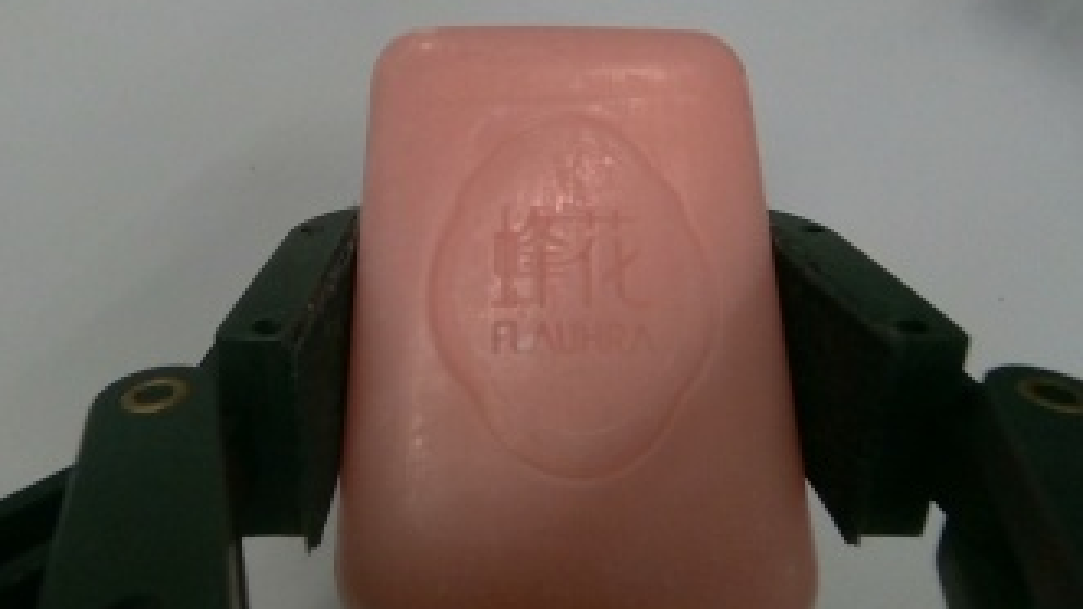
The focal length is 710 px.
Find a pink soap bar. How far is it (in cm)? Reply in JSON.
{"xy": [570, 456], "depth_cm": 7.1}
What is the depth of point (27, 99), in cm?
17.3
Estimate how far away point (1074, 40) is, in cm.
18.8
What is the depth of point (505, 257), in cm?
7.7
